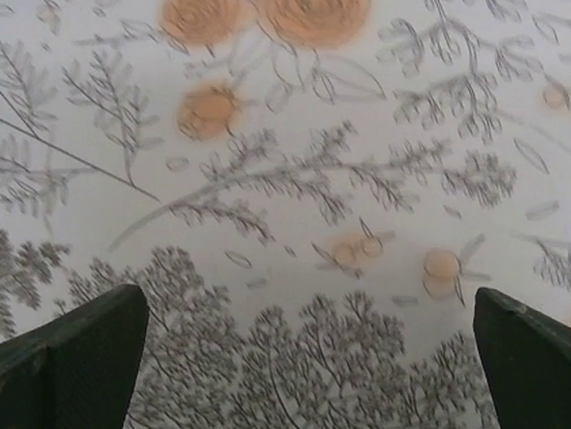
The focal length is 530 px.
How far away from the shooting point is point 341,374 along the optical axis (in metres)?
0.16

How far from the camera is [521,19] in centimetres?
18.4

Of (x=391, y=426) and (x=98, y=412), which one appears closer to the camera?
(x=98, y=412)

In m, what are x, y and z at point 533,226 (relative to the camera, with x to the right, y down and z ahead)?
(0.078, 0.004, 0.165)

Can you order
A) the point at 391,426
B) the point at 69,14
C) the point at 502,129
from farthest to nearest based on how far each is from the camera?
1. the point at 69,14
2. the point at 502,129
3. the point at 391,426

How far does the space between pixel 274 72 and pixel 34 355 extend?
0.414ft

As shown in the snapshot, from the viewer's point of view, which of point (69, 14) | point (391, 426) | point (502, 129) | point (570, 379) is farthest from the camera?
point (69, 14)

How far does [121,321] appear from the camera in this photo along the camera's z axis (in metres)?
0.13

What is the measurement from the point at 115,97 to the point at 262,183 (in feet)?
0.20

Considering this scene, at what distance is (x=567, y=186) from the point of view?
167 millimetres

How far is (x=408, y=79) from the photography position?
0.594ft

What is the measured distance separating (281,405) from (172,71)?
0.12 meters

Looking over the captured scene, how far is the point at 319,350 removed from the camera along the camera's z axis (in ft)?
0.52

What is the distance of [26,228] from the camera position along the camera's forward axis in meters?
0.18

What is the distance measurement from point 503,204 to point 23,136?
16.2cm

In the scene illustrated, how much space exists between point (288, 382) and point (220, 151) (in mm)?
78

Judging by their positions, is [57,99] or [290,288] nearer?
[290,288]

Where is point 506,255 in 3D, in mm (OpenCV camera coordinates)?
(69, 13, 163)

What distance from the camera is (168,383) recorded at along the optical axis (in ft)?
0.53

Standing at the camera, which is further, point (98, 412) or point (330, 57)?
point (330, 57)

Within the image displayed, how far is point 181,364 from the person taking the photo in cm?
16.1

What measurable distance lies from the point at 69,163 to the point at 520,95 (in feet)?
0.50

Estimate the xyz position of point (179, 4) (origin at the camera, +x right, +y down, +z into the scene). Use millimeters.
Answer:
(-38, -76, 195)
